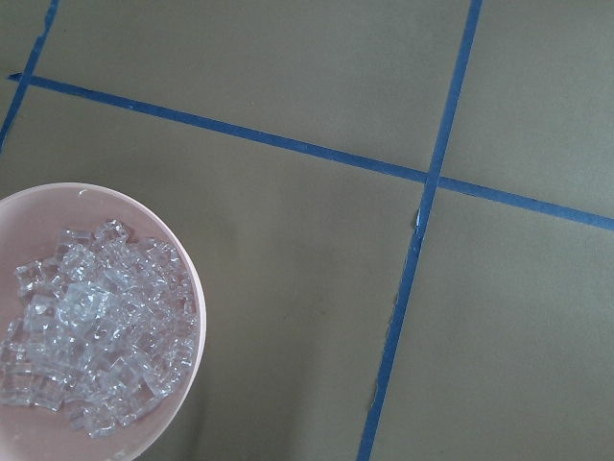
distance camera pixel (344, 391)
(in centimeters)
Roughly 37.4 centimeters
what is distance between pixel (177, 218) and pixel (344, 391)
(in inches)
Roughly 8.3 inches
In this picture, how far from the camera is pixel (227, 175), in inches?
Roughly 16.1 inches
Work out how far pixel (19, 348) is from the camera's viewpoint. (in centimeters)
Roughly 35.6 centimeters
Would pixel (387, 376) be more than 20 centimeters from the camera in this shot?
Yes
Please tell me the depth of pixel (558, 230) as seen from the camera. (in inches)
Roughly 15.1 inches
